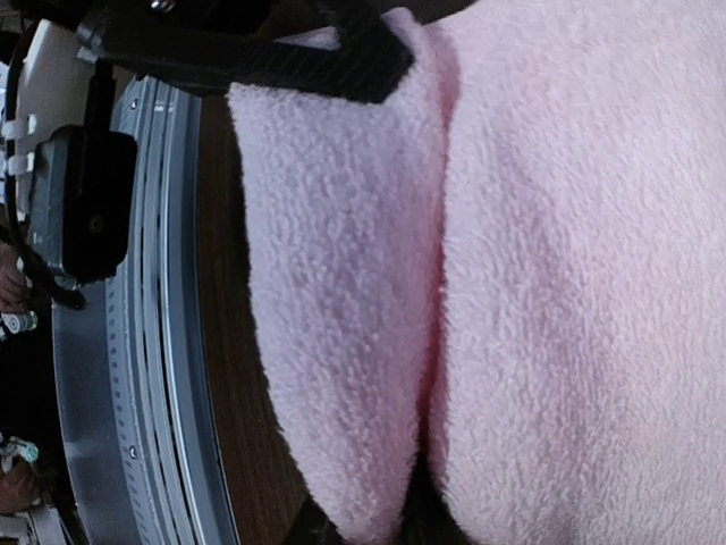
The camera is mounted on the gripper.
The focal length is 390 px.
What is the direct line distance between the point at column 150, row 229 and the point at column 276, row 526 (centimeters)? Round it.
Around 19 centimeters.
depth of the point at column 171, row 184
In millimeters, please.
Around 206 millimeters.
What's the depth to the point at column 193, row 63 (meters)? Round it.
Around 0.08 meters.
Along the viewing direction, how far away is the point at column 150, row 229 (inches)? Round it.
Around 9 inches.
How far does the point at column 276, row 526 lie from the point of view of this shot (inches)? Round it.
Around 5 inches.
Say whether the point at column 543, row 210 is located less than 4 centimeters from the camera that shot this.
No.
